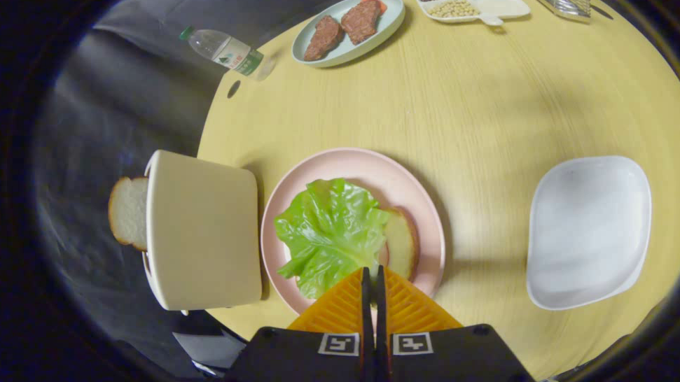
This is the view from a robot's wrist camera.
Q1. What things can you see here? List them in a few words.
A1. Toaster, bread, lettuce, plates, meat patties, bottle, white tray, table, gripper.

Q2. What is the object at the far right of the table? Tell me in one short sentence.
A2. It is an empty white tray.

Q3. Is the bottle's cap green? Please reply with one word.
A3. Yes

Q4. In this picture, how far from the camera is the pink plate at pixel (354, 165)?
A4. roughly 23 cm

